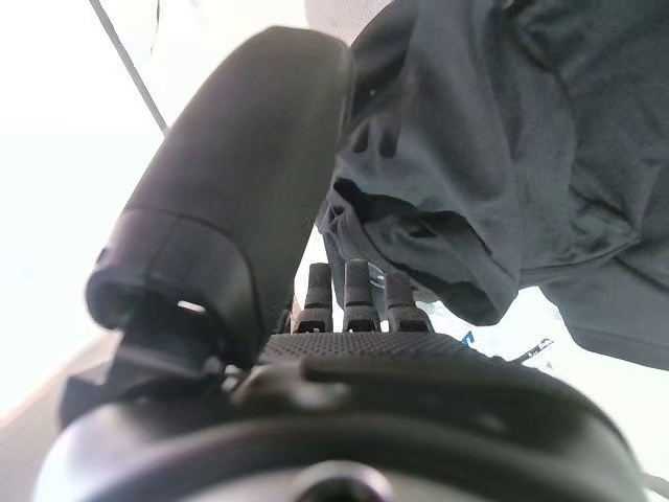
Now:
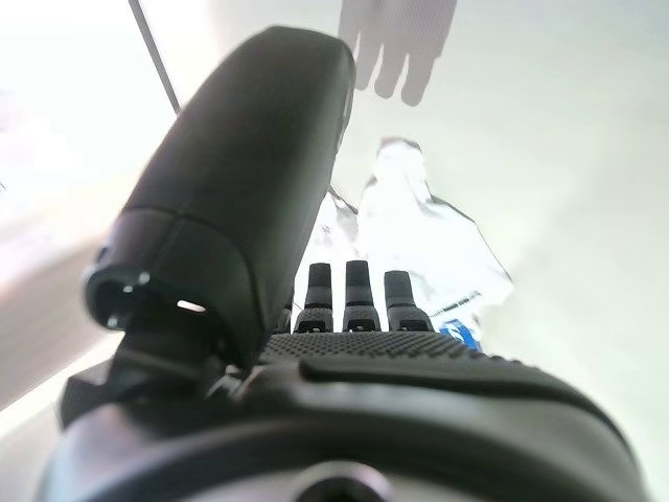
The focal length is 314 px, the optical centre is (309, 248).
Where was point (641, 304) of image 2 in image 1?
out of view
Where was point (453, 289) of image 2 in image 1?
[521, 341]
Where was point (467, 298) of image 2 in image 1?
[539, 349]
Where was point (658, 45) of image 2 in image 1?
out of view
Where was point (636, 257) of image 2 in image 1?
out of view
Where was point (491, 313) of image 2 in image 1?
[567, 360]
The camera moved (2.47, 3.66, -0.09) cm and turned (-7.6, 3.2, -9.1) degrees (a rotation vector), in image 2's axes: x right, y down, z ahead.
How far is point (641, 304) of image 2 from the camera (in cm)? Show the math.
Same point in image 1: out of view, so can't triangulate
Depth ~ 24.2 cm
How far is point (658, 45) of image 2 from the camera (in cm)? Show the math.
Same point in image 1: out of view, so can't triangulate
Depth ~ 18.0 cm
